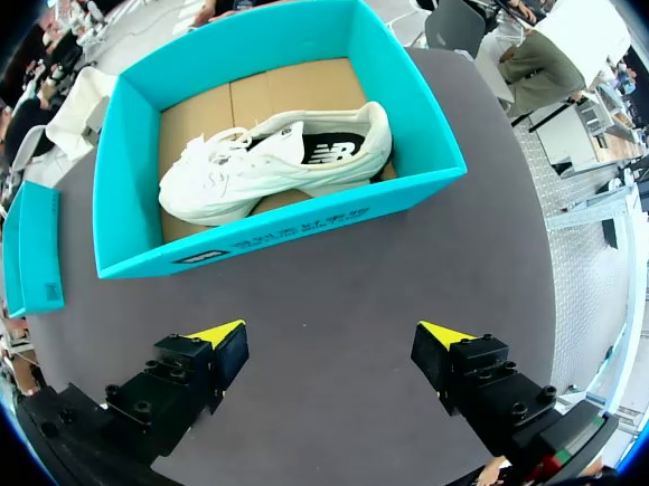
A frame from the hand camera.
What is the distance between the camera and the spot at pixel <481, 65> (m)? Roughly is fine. 0.72 m
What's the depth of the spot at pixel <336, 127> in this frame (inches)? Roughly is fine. 10 in
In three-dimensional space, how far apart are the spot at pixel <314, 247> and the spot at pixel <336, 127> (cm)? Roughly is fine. 15 cm
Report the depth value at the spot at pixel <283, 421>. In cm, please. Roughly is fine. 28 cm
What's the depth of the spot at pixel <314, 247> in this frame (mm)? 304 mm
